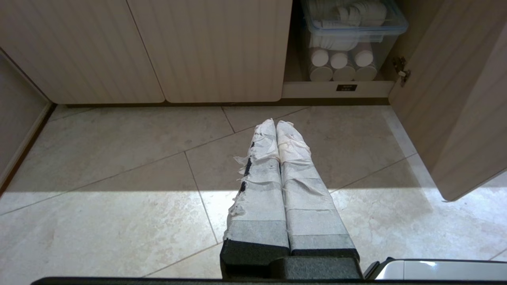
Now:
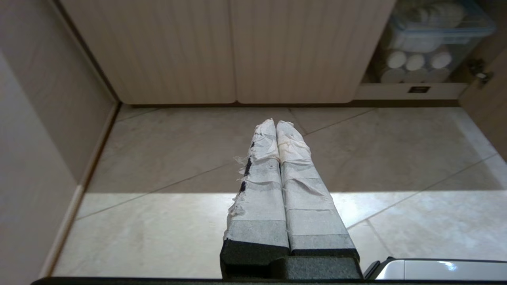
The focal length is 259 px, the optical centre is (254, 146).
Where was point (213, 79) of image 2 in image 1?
[135, 79]
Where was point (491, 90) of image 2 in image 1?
[409, 88]
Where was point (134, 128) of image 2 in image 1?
[65, 128]
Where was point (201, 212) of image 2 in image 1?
[116, 210]
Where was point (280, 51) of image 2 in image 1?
[193, 50]
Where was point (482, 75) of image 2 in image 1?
[403, 73]
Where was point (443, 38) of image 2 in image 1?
[359, 36]
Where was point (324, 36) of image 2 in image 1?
[232, 35]
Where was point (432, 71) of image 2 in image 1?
[359, 69]
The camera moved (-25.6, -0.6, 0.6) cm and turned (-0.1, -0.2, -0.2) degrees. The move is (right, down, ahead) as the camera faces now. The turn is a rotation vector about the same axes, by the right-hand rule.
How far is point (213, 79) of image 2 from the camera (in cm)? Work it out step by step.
Same point in image 1: (135, 79)
Lens distortion: small
Without the rotation = (135, 79) rotated by (0.1, 0.2, 0.2) degrees = (136, 78)
Shift in x = 136 - 213 = -77 px
Pixels from centre = 136 - 254 = -118 px
Depth = (focal length * move right - pixels from centre * move ahead) / shift = (259 * (-25.6) - (-118) * 0.6) / (-77) = (-6630.4 - (-70.8)) / (-77) = -6559.6 / (-77) = 85.2 cm
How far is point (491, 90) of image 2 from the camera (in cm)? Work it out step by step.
Same point in image 1: (409, 88)
Lens distortion: small
Without the rotation = (409, 88) rotated by (0.1, 0.2, 0.2) degrees = (410, 88)
Shift in x = 410 - 491 = -81 px
Pixels from centre = 410 - 254 = 156 px
Depth = (focal length * move right - pixels from centre * move ahead) / shift = (259 * (-25.6) - 156 * 0.6) / (-81) = (-6630.4 - 93.6) / (-81) = -6724 / (-81) = 83.0 cm
